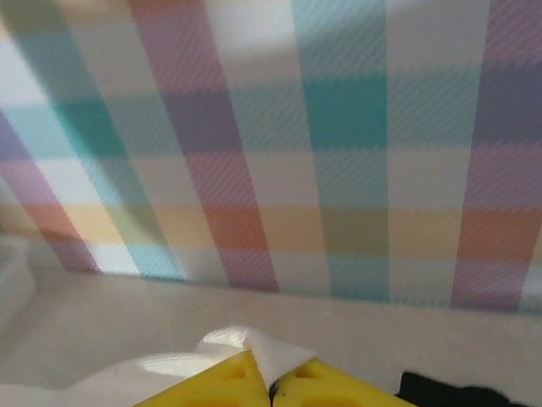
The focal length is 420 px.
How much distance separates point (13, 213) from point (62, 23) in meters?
0.41

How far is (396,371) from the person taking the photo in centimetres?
52.8

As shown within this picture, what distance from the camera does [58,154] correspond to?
2.003 ft

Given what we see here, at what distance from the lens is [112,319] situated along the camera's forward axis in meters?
0.68

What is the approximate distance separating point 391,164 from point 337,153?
6.4cm

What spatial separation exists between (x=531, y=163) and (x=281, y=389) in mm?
472

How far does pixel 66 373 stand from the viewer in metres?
0.61

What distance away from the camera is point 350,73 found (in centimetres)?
43.3

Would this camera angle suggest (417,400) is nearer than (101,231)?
Yes

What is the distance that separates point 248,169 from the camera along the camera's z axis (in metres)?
0.54

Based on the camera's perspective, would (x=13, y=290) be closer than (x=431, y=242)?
No

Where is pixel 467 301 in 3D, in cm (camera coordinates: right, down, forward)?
(28.4, 14.2, 59.7)

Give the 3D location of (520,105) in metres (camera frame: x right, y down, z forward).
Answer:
(0.245, -0.096, 0.412)

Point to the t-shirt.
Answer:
[249,343]

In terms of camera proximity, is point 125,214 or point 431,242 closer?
point 431,242

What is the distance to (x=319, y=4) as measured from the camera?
39.9cm

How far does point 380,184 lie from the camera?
1.669 feet

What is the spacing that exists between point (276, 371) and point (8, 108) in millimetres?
642
